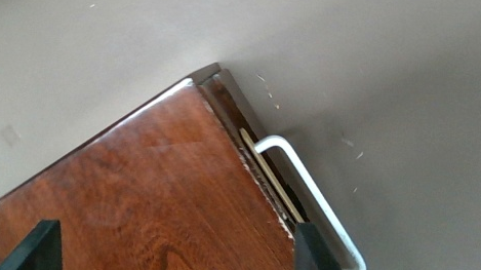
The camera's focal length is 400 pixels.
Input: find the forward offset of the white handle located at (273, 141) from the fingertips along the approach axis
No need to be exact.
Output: ~21 centimeters
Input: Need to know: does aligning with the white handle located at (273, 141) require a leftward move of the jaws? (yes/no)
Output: No
